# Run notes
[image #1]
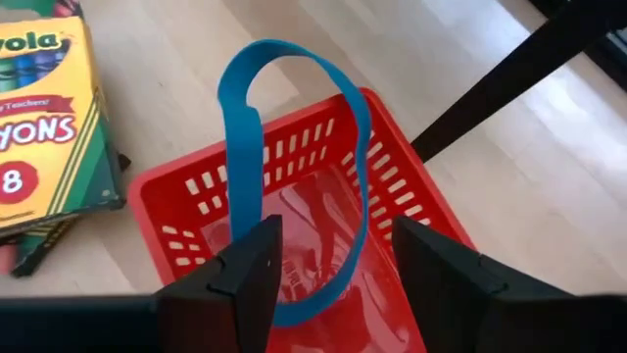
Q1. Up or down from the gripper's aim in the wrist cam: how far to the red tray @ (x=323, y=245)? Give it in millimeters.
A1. Down by 47 mm.

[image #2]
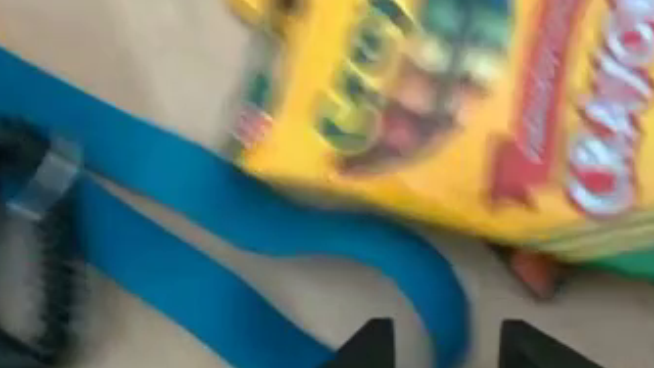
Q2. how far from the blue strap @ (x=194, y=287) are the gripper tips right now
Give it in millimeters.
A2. 62 mm.

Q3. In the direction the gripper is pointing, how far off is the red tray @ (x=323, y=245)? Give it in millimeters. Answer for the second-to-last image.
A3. 62 mm.

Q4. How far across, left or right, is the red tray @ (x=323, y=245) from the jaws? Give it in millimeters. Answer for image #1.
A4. Left by 4 mm.

